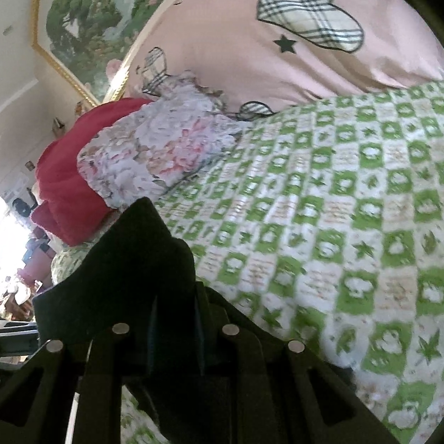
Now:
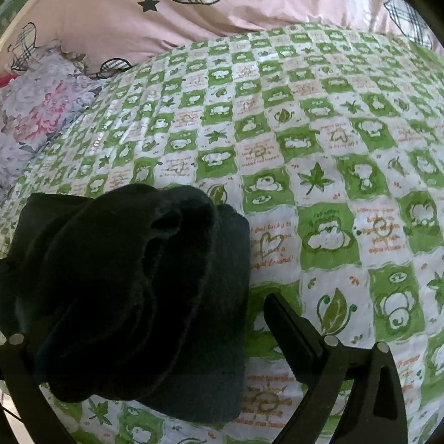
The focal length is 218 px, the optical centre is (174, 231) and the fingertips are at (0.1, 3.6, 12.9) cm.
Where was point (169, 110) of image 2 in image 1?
[319, 193]
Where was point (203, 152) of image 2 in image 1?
[347, 272]
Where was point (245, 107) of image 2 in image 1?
[396, 214]
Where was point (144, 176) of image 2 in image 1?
[286, 282]
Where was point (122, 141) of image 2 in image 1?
[267, 219]
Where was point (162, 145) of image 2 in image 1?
[310, 245]
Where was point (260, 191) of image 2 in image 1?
[382, 348]
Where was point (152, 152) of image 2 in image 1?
[299, 251]
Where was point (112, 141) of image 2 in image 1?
[256, 213]
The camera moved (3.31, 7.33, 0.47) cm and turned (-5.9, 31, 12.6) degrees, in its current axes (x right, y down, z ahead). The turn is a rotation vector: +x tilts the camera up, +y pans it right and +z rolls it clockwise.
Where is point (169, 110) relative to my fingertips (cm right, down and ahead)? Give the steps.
Match in image 1: (319, 193)
Lens distortion: too large to triangulate
Estimated depth ≈ 27.8 cm
Right of the camera ≈ -0.6 cm
Down from the camera ≈ -17.2 cm
From the fingertips = (right, down, depth) - fingertips = (-0.6, -17.2, 27.8) - (0.1, 3.6, 12.9) = (-0.7, -20.8, 14.9) cm
Between the fingers? no
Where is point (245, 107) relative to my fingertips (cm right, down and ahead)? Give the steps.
Match in image 1: (396, 214)
Lens distortion: too large to triangulate
Estimated depth ≈ 21.9 cm
Right of the camera ≈ 8.5 cm
Down from the camera ≈ -14.7 cm
From the fingertips = (right, down, depth) - fingertips = (8.5, -14.7, 21.9) - (0.1, 3.6, 12.9) = (8.4, -18.3, 9.0) cm
Between the fingers? no
